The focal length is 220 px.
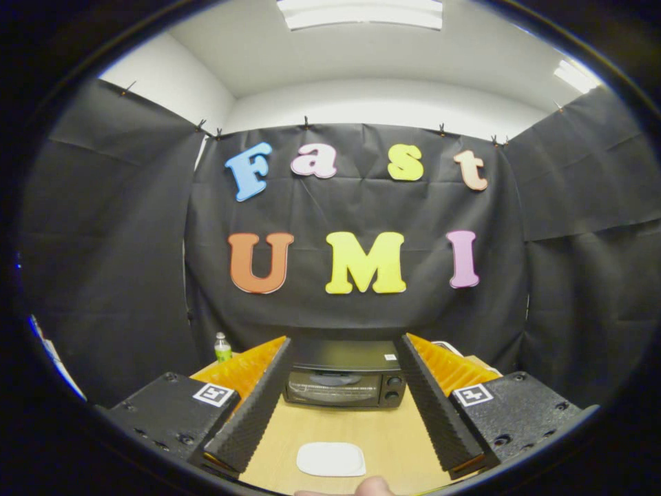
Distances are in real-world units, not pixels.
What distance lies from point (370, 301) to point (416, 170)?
0.784 m

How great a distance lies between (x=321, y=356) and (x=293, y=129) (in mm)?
1260

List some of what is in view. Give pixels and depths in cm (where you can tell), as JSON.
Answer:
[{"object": "green label", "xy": [224, 355]}, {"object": "wooden table", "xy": [384, 433]}, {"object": "white plate", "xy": [330, 459]}, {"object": "black toaster oven", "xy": [344, 377], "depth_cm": 45.9}]

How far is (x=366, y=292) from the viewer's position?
35.98 inches

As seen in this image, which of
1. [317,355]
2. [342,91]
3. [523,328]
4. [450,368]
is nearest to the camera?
[450,368]

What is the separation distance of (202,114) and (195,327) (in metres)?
2.015

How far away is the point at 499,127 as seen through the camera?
1305mm

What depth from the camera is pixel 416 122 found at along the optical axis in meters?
1.117

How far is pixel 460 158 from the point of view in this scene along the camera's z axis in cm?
101.0

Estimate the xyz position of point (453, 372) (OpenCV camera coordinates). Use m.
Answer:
(0.060, 0.072, 0.081)

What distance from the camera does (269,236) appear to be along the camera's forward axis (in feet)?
3.201

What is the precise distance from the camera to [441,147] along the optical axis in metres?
1.049

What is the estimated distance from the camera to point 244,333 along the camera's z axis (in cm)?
87.8

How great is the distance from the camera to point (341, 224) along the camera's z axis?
98.9 cm

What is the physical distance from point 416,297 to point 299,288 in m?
0.510

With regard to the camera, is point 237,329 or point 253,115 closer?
point 237,329

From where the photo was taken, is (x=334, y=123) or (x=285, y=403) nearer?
(x=285, y=403)

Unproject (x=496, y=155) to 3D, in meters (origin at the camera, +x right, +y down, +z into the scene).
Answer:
(1.031, -0.691, 0.982)
